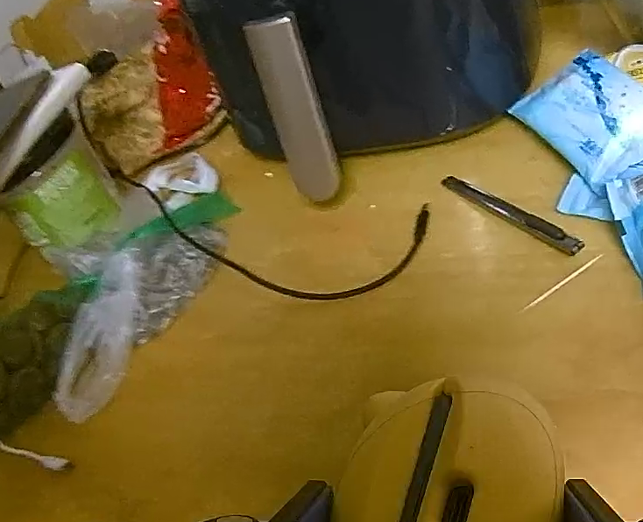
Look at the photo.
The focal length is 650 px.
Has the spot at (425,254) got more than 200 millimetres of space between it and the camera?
yes
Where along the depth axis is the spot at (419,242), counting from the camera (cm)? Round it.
The spot at (419,242) sits about 35 centimetres away.
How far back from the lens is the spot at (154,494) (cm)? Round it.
Its depth is about 28 centimetres.
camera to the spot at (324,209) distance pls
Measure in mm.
Close to 389 millimetres.
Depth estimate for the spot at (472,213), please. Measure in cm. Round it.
I'd say 35 centimetres.
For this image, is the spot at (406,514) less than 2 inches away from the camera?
no
